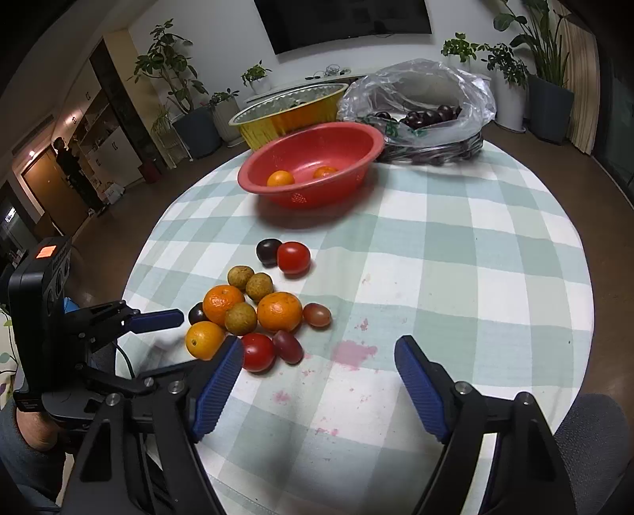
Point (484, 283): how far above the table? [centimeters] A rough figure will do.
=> 0 centimeters
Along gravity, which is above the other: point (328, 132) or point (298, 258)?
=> Point (328, 132)
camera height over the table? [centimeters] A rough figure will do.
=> 18 centimeters
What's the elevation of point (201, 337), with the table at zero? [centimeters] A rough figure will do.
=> 3 centimeters
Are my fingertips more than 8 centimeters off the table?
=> No
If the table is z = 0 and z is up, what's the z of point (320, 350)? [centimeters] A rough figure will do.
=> 0 centimeters
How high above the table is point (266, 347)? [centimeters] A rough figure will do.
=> 2 centimeters
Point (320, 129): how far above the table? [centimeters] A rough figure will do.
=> 5 centimeters
